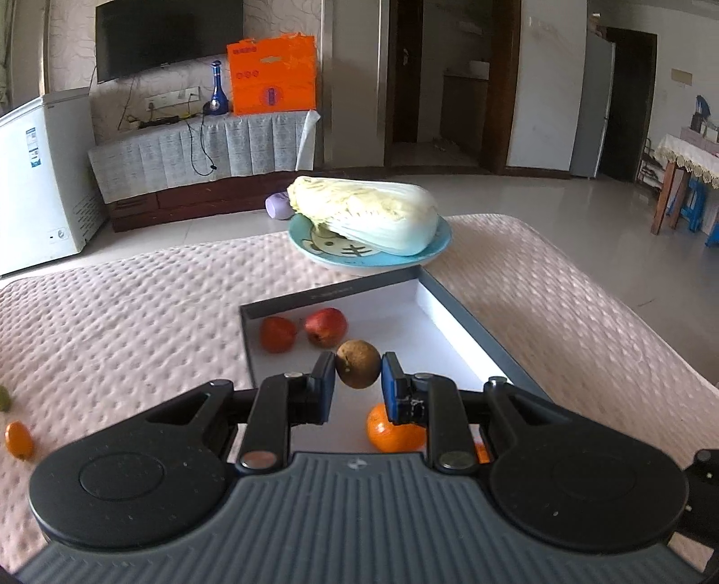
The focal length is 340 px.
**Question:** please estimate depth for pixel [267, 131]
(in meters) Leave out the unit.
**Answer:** 1.44

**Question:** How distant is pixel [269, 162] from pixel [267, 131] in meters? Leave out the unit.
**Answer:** 0.16

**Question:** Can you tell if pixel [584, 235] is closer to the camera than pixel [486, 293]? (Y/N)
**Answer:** N

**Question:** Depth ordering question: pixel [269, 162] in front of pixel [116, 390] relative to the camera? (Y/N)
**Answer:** N

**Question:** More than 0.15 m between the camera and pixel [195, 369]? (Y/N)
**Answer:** Y

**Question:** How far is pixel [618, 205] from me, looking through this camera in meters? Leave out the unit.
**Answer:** 2.25

